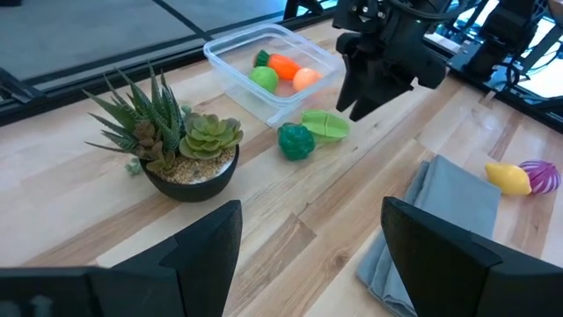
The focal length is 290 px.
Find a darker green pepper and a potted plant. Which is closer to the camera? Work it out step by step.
Darker green pepper: pixel (296, 139), depth ≈ 37.2 cm
Potted plant: pixel (182, 144), depth ≈ 28.3 cm
Comparison: 28.3 < 37.2
Answer: potted plant
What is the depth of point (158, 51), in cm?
202.2
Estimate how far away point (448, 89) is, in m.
0.604
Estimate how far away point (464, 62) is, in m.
0.649
